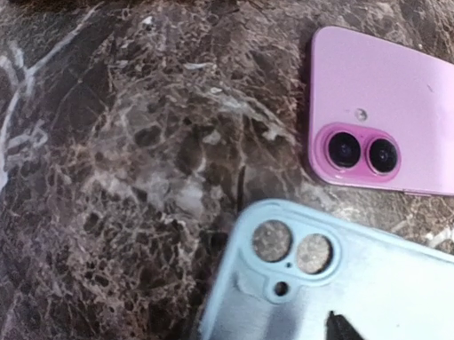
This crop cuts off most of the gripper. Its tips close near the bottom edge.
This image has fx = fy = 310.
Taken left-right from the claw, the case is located 6.5 cm right.
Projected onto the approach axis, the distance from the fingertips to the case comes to 2.1 cm.
